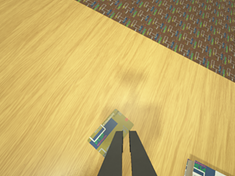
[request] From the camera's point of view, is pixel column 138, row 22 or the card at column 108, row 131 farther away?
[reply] Looks like pixel column 138, row 22.
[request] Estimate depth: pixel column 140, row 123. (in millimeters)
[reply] 281 millimeters.
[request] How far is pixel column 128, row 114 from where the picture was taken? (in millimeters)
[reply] About 285 millimeters.
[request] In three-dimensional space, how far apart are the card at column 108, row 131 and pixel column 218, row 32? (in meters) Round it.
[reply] They're about 1.89 meters apart.
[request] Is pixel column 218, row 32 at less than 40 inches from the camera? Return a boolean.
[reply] false
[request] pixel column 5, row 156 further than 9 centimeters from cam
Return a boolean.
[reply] true
